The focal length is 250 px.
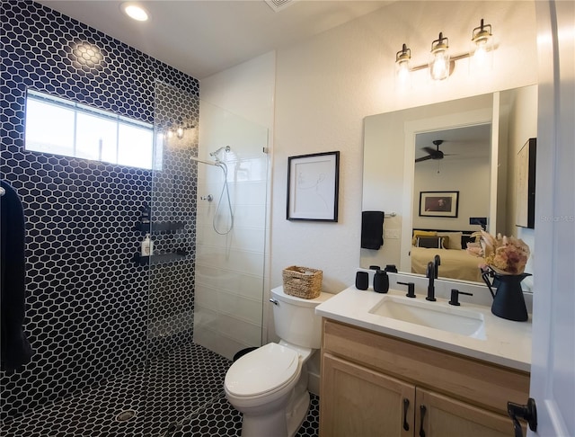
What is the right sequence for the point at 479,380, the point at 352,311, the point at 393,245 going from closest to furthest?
1. the point at 479,380
2. the point at 352,311
3. the point at 393,245

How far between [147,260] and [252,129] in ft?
4.93

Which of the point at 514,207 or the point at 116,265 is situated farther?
the point at 116,265

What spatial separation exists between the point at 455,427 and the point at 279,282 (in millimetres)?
1405

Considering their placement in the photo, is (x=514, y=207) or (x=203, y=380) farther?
(x=203, y=380)

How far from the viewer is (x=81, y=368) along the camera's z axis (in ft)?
6.22

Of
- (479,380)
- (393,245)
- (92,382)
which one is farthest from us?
(92,382)

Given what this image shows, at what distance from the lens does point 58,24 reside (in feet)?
5.84

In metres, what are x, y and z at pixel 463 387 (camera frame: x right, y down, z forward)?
(0.66, 0.64, 0.96)

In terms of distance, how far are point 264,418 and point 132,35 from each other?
9.27ft

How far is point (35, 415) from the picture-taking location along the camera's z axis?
1646mm

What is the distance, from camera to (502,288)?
1215mm

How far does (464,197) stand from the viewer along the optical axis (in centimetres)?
143

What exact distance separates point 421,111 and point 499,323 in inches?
47.8

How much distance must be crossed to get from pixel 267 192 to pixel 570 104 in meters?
1.88

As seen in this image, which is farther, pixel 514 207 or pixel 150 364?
pixel 150 364

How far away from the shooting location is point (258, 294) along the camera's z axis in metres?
2.24

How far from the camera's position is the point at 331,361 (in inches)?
49.9

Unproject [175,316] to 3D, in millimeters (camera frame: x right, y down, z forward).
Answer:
(-979, 861, 2209)

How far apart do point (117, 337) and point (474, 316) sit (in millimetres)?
2529

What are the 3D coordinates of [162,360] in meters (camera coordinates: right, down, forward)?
(-1.05, 1.19, 2.12)

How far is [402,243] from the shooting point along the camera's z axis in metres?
1.63

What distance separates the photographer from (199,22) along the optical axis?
1840 mm
